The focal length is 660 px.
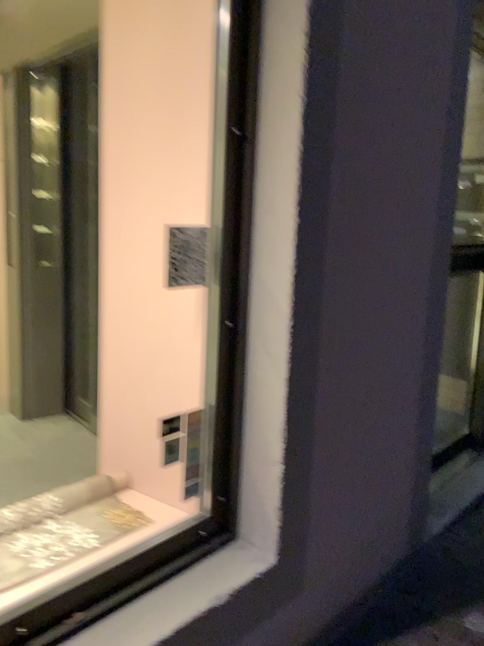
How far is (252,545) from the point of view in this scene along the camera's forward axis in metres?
1.79

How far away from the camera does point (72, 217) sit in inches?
173

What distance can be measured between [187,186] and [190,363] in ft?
1.59

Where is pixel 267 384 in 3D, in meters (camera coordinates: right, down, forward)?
(0.07, 0.16, 1.72)

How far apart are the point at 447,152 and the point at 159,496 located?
1461mm

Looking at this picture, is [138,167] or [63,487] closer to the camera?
[138,167]

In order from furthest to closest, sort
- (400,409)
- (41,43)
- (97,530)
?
(41,43) → (400,409) → (97,530)

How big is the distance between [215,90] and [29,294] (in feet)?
9.48

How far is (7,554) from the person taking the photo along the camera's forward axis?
5.19 feet

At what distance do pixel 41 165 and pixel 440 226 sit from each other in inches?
117

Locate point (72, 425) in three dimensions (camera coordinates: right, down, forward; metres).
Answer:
(-1.02, 0.61, 3.99)

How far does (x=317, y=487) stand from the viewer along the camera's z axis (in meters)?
1.84

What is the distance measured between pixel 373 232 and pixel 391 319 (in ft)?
1.05

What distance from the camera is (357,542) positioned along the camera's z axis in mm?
2084

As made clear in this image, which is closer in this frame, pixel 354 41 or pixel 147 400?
pixel 354 41

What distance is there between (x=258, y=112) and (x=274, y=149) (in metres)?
0.10

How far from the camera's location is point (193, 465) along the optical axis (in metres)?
1.88

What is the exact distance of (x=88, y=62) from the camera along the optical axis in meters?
4.42

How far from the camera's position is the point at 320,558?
6.27 feet

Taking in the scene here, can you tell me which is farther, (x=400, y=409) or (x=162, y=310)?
(x=400, y=409)

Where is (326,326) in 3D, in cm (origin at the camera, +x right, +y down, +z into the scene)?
(23, 1, 177)

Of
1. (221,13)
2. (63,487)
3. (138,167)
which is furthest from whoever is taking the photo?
(63,487)

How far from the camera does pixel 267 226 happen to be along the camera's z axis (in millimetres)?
1651
